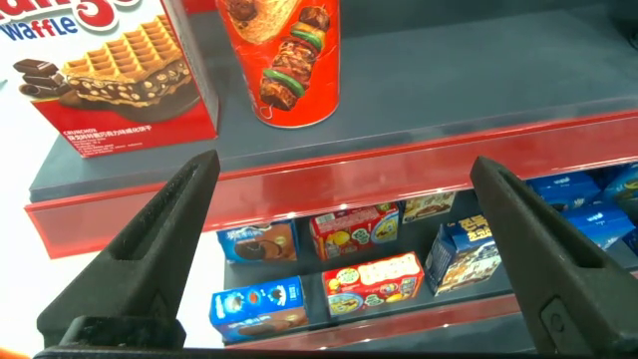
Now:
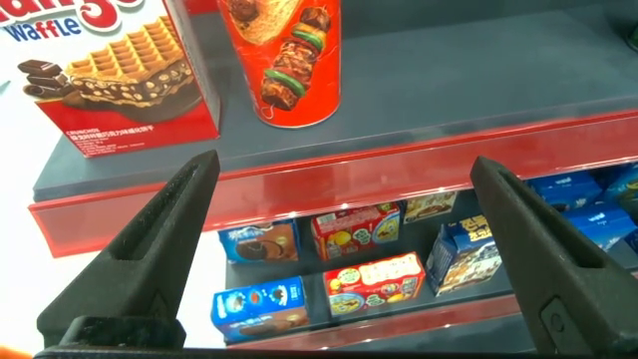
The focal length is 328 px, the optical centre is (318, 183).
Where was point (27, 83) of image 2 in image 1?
[23, 82]
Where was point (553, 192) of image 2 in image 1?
[552, 192]
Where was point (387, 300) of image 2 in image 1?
[386, 300]
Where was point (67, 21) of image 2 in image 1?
[63, 20]
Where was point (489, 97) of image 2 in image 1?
[489, 97]
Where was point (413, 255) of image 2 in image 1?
[412, 255]
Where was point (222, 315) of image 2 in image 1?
[221, 315]
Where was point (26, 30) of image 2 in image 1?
[21, 29]
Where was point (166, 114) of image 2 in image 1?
[164, 114]
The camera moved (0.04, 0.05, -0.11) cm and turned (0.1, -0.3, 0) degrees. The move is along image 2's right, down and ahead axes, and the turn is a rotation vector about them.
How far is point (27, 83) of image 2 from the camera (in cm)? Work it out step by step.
Match in image 1: (23, 82)
Lens distortion: small
Without the rotation = (23, 82) rotated by (-0.1, 0.3, 0) degrees = (26, 83)
Disparity in x = 26 - 27 = -1 px, too small to triangulate
Depth ≈ 18.2 cm
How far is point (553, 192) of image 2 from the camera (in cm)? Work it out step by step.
Match in image 1: (552, 192)
Lens distortion: small
Without the rotation = (552, 192) rotated by (-0.1, 0.3, 0) degrees = (555, 193)
Disparity in x = 555 - 553 = 2 px, too small to triangulate
Depth ≈ 47.1 cm
